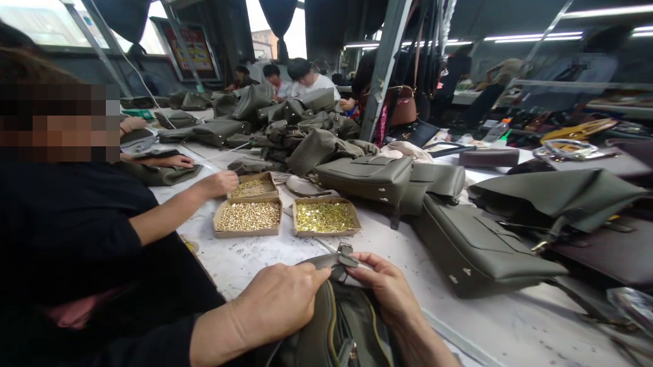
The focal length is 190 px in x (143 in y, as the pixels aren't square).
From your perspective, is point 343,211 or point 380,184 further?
point 343,211

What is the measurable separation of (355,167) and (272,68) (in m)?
2.19

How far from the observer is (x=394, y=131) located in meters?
0.88

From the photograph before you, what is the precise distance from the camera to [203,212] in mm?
547

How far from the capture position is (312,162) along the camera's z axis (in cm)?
67.0

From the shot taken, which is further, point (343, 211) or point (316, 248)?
point (343, 211)

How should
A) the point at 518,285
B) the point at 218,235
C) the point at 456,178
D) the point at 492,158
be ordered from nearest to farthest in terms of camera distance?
the point at 518,285 < the point at 218,235 < the point at 456,178 < the point at 492,158

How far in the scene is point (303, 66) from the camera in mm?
1613

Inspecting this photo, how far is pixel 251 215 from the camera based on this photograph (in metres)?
0.53

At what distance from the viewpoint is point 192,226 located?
0.49m

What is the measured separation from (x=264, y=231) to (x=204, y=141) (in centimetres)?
85.1

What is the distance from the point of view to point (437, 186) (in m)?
0.53

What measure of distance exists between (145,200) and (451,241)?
78.6cm

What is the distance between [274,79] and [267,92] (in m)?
1.15

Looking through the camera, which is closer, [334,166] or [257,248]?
[257,248]

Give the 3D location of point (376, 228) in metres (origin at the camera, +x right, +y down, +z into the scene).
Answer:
(0.136, 0.163, 0.538)

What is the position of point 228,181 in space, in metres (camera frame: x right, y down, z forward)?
(-0.260, -0.008, 0.496)

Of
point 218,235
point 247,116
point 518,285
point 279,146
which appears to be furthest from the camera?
point 247,116

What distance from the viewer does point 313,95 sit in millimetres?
1013

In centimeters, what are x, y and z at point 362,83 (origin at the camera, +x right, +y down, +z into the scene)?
(14.3, -52.8, 76.4)

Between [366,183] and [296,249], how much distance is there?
0.902 feet

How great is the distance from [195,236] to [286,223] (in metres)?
0.23

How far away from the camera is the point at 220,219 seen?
1.665 feet
